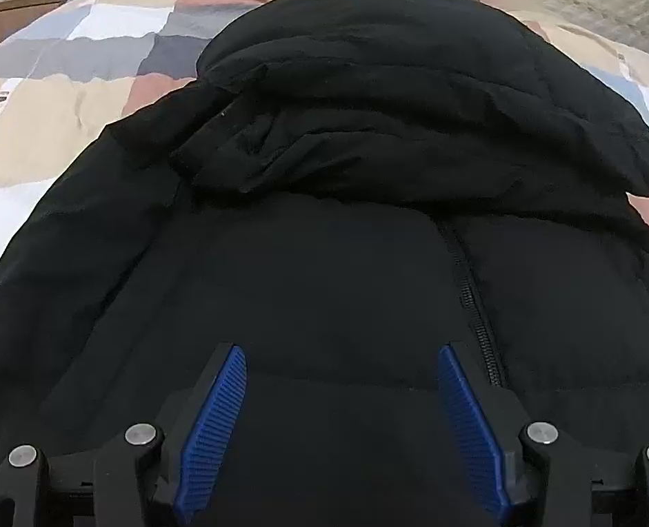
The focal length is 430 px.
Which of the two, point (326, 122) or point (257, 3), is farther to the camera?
point (257, 3)

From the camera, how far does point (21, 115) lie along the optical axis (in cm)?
38.7

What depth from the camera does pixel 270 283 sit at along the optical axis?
0.737ft

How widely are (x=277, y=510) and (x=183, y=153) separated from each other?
0.714 feet

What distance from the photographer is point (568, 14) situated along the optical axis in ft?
3.08

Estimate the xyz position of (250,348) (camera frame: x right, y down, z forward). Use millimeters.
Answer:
(-35, 39, 192)

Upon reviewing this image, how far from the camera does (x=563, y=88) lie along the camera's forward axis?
298 millimetres

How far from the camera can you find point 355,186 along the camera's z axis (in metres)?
0.29

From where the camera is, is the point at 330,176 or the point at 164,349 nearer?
the point at 164,349

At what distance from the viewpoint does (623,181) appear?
12.45 inches

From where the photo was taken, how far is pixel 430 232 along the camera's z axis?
280 millimetres

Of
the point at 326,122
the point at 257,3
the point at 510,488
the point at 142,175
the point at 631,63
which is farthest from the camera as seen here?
the point at 631,63

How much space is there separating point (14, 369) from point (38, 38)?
2.268 ft

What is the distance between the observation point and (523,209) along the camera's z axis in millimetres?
306

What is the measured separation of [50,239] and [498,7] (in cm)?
108.9

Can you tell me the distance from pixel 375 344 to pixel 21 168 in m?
0.37

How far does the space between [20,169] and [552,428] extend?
443 millimetres

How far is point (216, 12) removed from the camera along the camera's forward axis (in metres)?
0.65

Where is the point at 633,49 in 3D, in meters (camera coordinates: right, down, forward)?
(0.826, -0.563, 0.798)

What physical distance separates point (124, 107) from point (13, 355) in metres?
0.36

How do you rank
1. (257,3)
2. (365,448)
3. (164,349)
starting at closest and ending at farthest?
(365,448) < (164,349) < (257,3)

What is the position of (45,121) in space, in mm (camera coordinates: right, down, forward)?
(-319, -154, 384)

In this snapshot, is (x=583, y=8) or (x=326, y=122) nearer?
(x=326, y=122)
